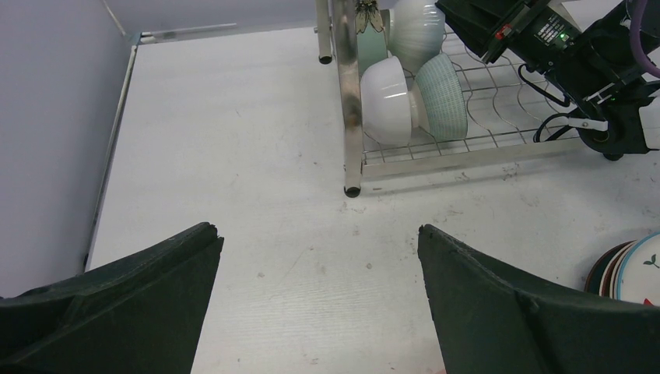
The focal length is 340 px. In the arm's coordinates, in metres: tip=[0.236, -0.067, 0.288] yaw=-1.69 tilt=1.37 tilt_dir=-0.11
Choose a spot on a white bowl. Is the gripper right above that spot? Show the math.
White bowl: at (386, 103)
Where the gripper would land: (331, 317)
Gap right in the image ≈ 0.065 m
Gap up in the image ≈ 0.215 m
Image right, in the arm's axes = (cos(yaw), sin(yaw)) = (cos(-1.69), sin(-1.69)) = (-0.119, -0.993)
Image up, in the arm's axes = (-sin(yaw), cos(yaw)) = (0.993, -0.119)
Move = gap right × image right + gap up × image up = 0.065 × (-0.119, -0.993) + 0.215 × (0.993, -0.119) = (0.206, -0.090) m
Goal = tip + move = (0.236, -0.067) + (0.206, -0.090) = (0.442, -0.157) m
Length of the move = √(0.206² + (-0.090)²) = 0.225 m
Lined up (within 0.02 m)? 0.225 ≥ 0.02, so no
